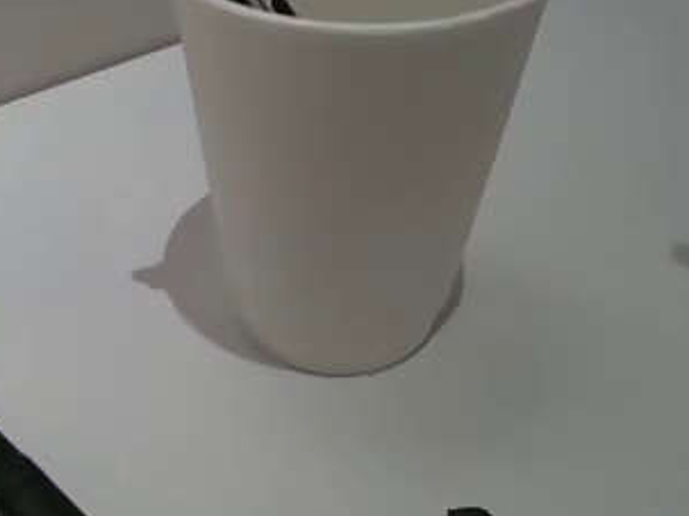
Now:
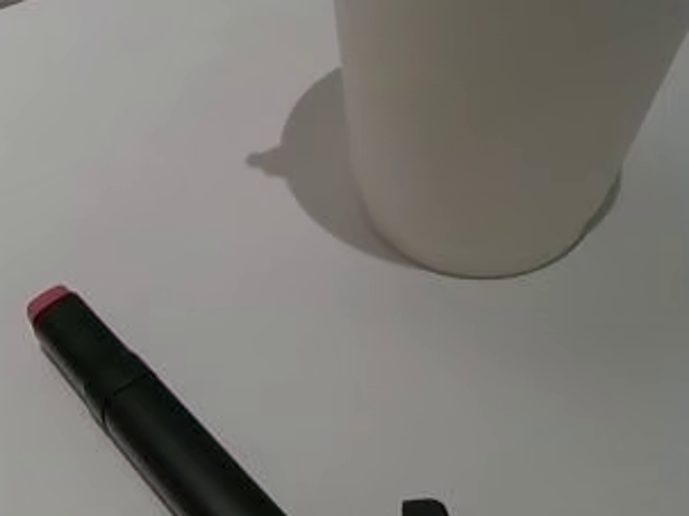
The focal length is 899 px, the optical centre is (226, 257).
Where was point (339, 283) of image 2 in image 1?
[217, 384]
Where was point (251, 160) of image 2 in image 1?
[135, 274]
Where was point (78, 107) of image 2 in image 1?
out of view
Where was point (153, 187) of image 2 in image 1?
[46, 302]
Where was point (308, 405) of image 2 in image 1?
[188, 496]
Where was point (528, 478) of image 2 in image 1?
out of view
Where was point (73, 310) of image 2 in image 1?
out of view
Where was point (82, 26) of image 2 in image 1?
out of view
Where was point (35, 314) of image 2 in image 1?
out of view
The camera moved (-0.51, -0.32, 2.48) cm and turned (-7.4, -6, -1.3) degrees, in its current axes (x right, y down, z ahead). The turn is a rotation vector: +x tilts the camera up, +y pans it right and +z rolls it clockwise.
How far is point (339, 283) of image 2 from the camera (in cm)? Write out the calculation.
Same point in image 1: (217, 384)
Lens distortion: small
Without the rotation = (217, 384) rotated by (7.4, 6, 1.3) degrees = (310, 268)
Parallax in x = 310 − 339 = -29 px
Pixels from centre = 310 − 226 = 84 px
Depth = (focal length × move right − pixels from centre × move ahead) ÷ parallax = (899 × (-0.51) − 84 × 2.48) ÷ (-29) = (-458.49 − 208.32) ÷ (-29) = -666.81 ÷ (-29) = 23.0 cm
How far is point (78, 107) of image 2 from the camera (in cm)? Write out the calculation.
Same point in image 1: out of view, so can't triangulate
Estimated depth ≈ 28.0 cm
